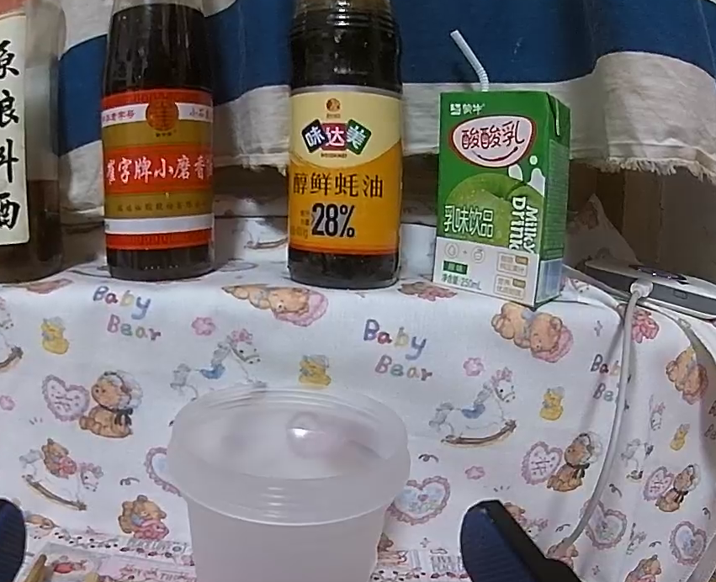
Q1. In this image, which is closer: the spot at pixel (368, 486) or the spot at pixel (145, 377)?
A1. The spot at pixel (368, 486)

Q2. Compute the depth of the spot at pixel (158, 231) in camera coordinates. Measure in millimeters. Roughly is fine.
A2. 251 mm

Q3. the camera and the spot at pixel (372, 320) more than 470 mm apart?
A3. No

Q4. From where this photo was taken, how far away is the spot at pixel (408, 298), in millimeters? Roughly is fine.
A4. 250 mm

